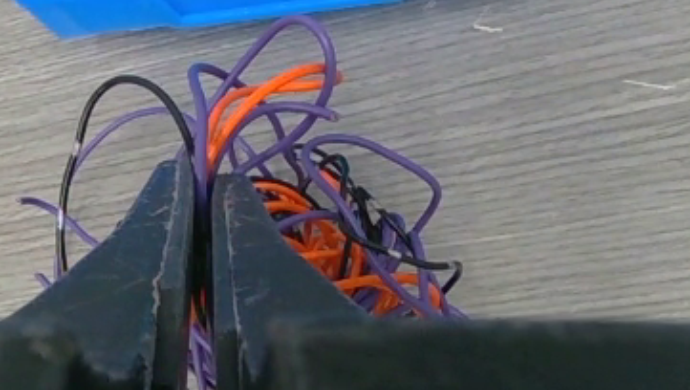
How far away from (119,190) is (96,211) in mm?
10

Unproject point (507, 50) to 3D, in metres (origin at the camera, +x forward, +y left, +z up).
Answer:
(0.254, -0.048, 0.044)

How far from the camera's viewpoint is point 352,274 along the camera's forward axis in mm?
188

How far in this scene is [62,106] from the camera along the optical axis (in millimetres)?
278

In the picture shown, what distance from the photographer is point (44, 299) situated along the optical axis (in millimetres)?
87

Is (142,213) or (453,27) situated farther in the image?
(453,27)

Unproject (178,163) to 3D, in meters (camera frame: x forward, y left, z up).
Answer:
(0.143, 0.029, 0.005)

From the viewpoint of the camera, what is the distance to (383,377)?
35 mm

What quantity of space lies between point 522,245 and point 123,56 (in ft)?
0.474

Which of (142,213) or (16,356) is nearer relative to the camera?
(16,356)

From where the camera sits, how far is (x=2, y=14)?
29.3 cm

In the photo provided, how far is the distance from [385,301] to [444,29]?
0.102m

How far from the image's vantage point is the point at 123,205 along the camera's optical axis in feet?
0.868

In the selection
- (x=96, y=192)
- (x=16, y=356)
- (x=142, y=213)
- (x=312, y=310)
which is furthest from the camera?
(x=96, y=192)

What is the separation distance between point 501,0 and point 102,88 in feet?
0.440

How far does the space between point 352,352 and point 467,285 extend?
8.15 inches

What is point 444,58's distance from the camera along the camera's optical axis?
0.257 meters

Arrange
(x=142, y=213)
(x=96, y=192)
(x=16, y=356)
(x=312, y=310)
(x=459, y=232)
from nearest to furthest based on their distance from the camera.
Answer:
(x=16, y=356)
(x=312, y=310)
(x=142, y=213)
(x=459, y=232)
(x=96, y=192)

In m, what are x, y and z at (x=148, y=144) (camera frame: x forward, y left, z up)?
(0.268, 0.066, 0.017)

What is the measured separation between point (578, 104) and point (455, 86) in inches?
1.35

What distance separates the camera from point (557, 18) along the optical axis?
0.253 m

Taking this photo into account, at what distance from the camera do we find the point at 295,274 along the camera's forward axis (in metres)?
0.097

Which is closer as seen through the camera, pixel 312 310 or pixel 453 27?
pixel 312 310
